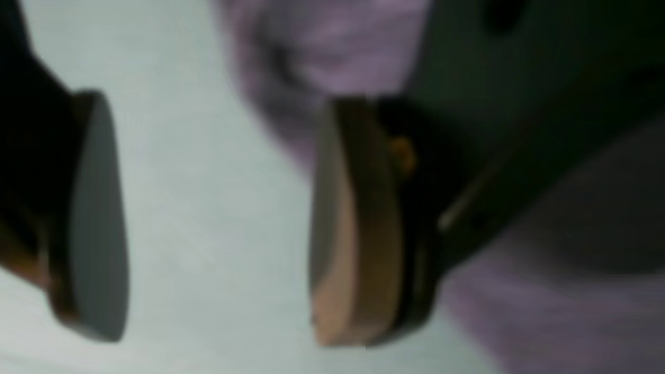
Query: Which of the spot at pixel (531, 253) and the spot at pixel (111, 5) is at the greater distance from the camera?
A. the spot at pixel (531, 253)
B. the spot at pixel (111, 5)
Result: B
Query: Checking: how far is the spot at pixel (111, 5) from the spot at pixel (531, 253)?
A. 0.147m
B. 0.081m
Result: A
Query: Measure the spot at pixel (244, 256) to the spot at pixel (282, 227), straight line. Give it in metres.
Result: 0.016m
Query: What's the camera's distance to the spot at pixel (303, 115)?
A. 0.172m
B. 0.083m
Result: A
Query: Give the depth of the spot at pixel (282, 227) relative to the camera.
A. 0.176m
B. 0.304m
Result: A
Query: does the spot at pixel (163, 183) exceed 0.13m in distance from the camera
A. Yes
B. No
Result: A
